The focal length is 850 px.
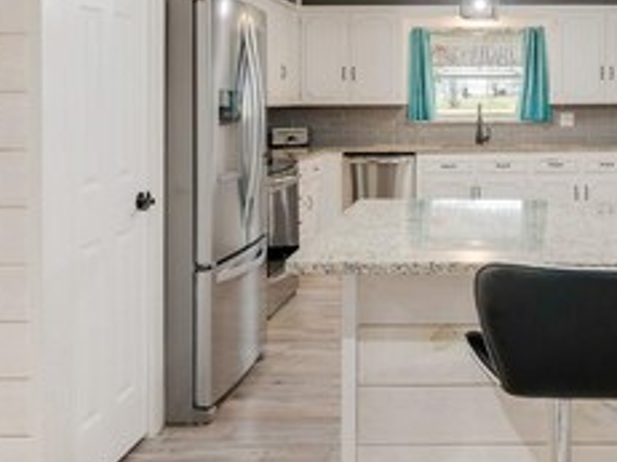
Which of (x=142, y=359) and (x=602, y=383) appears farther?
(x=142, y=359)

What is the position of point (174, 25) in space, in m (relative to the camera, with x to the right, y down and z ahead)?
(-0.52, -0.83, 3.50)

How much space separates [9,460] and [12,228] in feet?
2.21

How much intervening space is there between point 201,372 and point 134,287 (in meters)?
0.48

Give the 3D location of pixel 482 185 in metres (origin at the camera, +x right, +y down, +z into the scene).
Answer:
(1.36, -0.35, 6.57)

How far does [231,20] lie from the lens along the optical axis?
3722 mm

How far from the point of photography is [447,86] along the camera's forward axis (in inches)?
283

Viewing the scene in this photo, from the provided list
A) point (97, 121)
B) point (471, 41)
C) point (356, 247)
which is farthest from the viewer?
point (471, 41)

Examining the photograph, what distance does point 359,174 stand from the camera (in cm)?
676

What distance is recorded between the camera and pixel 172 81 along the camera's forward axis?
3.54 m

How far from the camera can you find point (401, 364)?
2.44m

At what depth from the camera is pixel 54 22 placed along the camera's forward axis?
267 centimetres

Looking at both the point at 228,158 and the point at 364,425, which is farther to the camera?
the point at 228,158

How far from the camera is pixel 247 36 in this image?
390cm

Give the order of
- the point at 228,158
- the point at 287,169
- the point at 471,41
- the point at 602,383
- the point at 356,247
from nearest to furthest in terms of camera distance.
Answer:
the point at 602,383 < the point at 356,247 < the point at 228,158 < the point at 287,169 < the point at 471,41

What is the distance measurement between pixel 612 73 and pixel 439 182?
172cm

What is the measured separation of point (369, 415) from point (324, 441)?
3.23 ft

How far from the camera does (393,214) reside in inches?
112

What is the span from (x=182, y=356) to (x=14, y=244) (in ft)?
3.71

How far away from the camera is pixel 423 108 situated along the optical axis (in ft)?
23.3

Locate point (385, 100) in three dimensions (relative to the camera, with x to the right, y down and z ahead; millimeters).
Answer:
(638, -1074, 6945)

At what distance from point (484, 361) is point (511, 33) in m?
5.51

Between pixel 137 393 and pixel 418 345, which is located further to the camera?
pixel 137 393
